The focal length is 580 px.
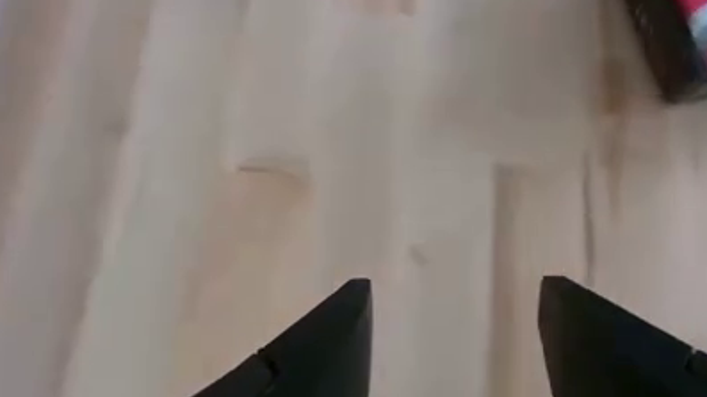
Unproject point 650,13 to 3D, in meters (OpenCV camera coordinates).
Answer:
(0.142, -0.089, 0.265)

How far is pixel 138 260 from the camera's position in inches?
10.73

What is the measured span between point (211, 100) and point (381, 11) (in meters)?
0.099

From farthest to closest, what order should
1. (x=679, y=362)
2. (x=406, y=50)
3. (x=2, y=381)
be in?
(x=406, y=50) → (x=2, y=381) → (x=679, y=362)

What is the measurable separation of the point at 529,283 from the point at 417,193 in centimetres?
6.7

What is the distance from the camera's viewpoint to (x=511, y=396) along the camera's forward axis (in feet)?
0.799

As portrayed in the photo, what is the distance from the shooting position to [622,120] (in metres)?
0.280

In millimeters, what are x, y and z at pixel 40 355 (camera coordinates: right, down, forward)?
(-134, 68, 262)

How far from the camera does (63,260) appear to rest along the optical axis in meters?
0.275

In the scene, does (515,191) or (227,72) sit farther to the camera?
(227,72)

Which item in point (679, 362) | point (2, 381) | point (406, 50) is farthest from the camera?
point (406, 50)

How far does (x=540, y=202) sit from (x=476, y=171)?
34 mm

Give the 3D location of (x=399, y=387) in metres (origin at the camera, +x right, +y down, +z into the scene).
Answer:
(0.020, 0.082, 0.248)

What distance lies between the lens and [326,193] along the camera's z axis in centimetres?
27.7

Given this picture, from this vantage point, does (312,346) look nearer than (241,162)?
Yes

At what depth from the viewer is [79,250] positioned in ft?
0.905

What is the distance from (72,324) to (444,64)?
0.212 meters

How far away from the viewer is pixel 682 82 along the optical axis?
253mm

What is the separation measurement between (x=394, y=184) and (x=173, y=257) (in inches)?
4.19

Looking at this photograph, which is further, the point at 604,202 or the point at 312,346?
the point at 604,202

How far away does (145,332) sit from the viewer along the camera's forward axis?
26.2 centimetres

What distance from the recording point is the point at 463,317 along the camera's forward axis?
10.06 inches

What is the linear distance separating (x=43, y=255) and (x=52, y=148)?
0.053 m
